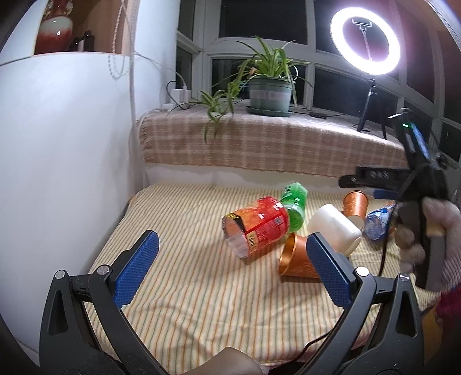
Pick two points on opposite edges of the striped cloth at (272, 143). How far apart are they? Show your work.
Physical span ≈ 13.9 cm
Opposite edges: (271, 170), (275, 117)
Span in pixels = sqrt((275 - 271)^2 + (170 - 117)^2) = 53 px
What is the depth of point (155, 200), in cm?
43.9
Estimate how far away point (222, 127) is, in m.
0.429
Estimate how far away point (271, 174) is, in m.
0.478
